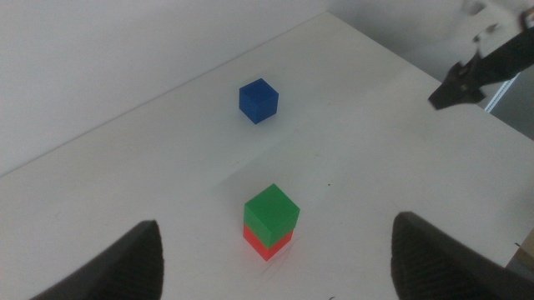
Query: need to line up on the red cube at <255, 242>, how much each way
(in cm)
Result: left: 2.0, then down: 24.7
Query: How far is it, along the gripper's heading, from the fingertips to the green cube at <273, 207>? (in cm) Digits only.
Result: 32.2
Query: How far forward along the approach axis does the red cube at <255, 242> sit relative to the gripper's fingertips? (in cm) Digits only.
Result: 34.6
